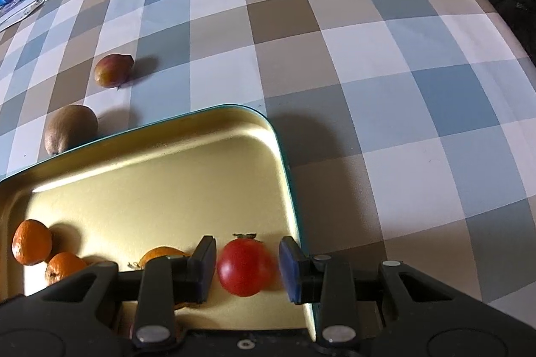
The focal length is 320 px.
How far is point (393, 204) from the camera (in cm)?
20.3
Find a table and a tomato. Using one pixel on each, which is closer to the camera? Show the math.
Table: pixel (367, 37), depth: about 26.0 cm
Tomato: pixel (246, 268), depth: about 18.1 cm
Compare the depths: 18.1 < 26.0
Answer: tomato
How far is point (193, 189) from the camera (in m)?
0.24
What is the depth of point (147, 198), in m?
0.25
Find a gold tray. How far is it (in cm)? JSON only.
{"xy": [155, 147], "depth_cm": 25.4}
